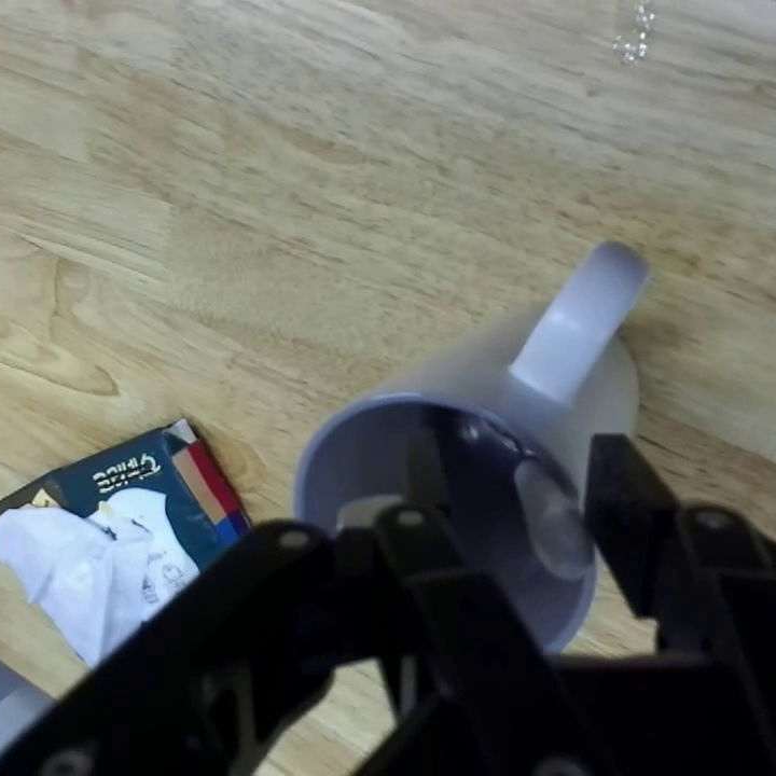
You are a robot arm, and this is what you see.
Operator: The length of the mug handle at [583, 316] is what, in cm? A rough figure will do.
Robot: That's around 4 centimetres.
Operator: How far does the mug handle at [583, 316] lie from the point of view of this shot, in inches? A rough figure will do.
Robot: 8 inches, roughly.
